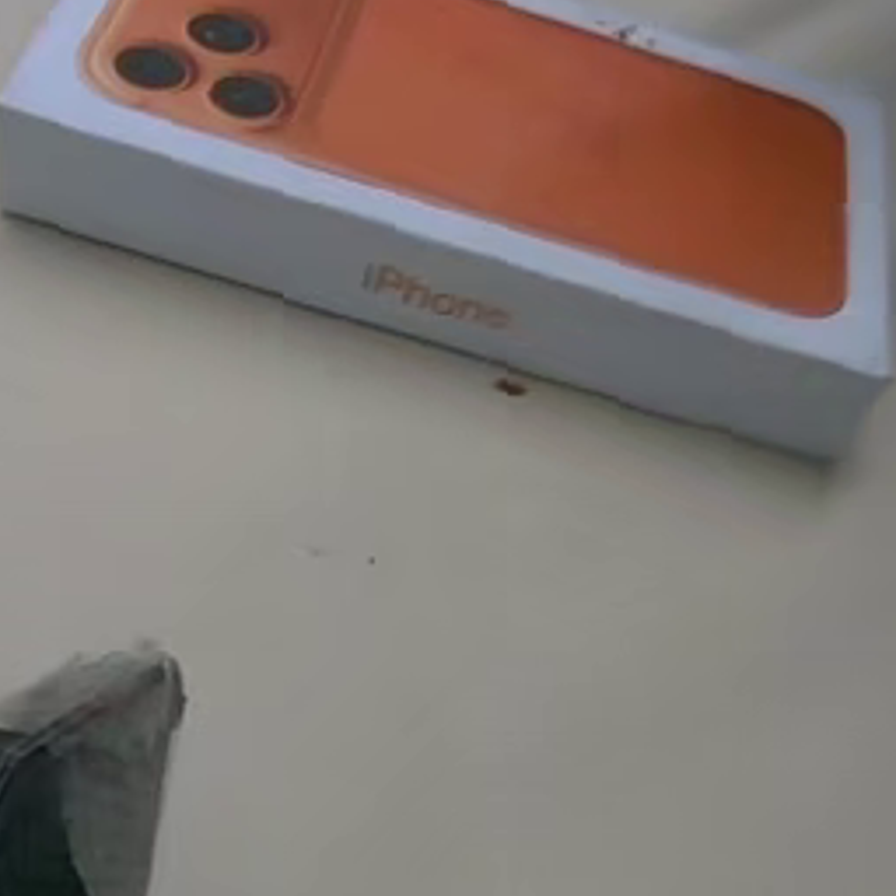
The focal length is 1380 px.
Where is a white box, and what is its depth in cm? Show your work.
Position in the image: (558, 190)
Opposite edges: (43, 26), (887, 292)
Size in pixels = sqrt((887 - 43)**2 + (292 - 26)**2) = 885 px
True size ~ 18.0 cm
Depth = focal length * true size / size in pixels = 1380 * 18.0 / 885 = 28.1 cm
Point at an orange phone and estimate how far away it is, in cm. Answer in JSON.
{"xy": [246, 33], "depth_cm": 28.1}
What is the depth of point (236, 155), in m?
0.26
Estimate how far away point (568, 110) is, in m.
0.29
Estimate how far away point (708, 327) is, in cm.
26.9
